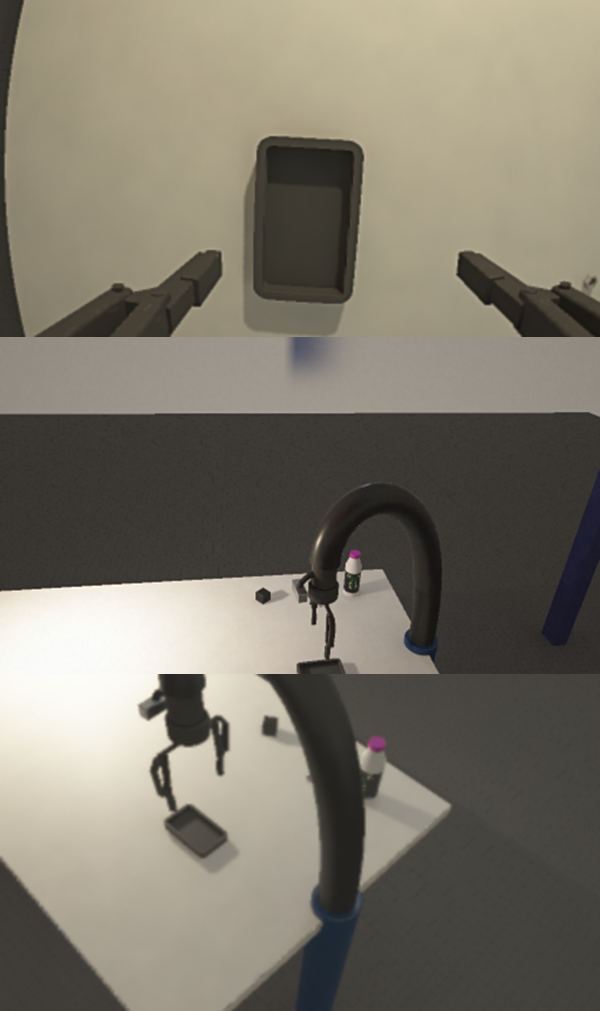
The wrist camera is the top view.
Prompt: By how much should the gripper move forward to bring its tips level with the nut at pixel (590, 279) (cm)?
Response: Roughly 9.3 cm.

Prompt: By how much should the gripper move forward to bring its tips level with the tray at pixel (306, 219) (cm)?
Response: Roughly 9.5 cm.

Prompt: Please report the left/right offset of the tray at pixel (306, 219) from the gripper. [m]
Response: Roughly 0.019 m left for the tray at pixel (306, 219).

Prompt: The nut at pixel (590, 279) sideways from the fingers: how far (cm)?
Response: Just about 23.1 cm right.

